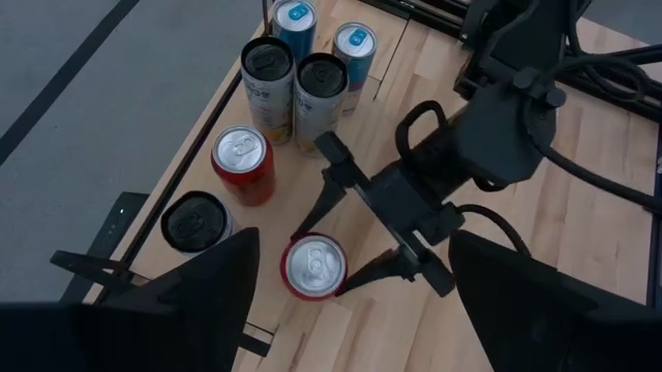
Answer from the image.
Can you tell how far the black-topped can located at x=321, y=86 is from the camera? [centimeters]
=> Estimated at 34.6 centimeters.
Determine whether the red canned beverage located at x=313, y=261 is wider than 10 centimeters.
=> No.
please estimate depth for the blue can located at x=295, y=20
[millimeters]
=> Close to 391 millimeters.
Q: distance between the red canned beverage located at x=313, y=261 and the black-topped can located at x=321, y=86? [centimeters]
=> About 17.7 centimeters.
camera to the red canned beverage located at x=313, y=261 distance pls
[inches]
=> About 12.1 inches from the camera.
